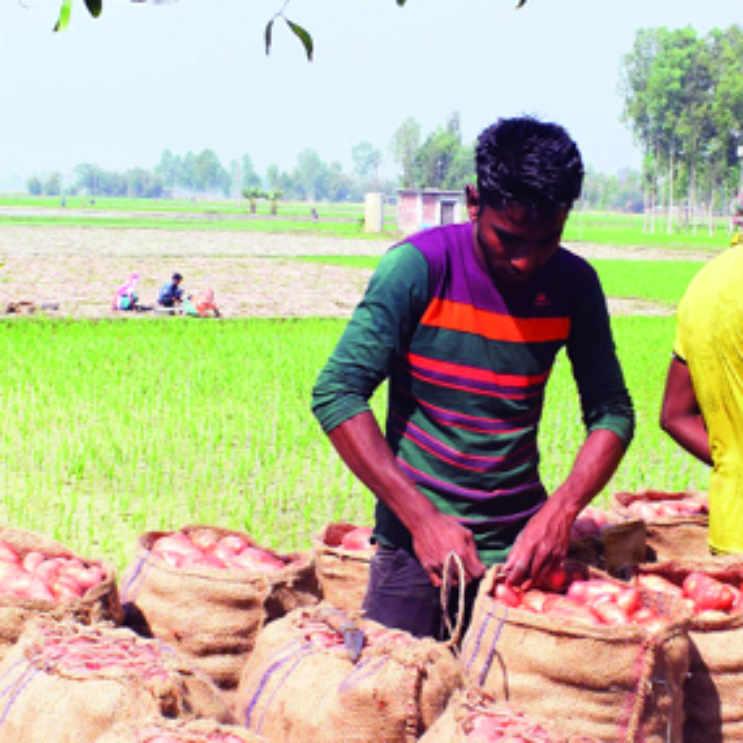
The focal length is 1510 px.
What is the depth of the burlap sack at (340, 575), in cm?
434.4
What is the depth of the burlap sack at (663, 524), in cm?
449.6
